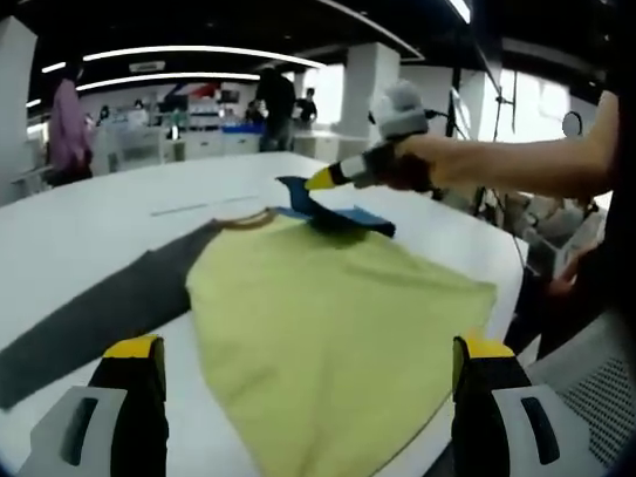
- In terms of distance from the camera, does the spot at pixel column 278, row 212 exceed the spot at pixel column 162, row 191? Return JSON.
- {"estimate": false}
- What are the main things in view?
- A yellow-green garment with dark sleeves on a white table, an arm with a hand-held gripper, the camera's own gripper jaws, and people in the background of a room.
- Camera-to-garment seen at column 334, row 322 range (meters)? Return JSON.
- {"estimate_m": 0.243}
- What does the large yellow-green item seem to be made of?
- It seems to be made of soft fabric.
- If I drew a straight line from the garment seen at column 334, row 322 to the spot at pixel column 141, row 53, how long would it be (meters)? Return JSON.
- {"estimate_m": 6.345}
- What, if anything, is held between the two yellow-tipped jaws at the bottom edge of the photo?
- Nothing
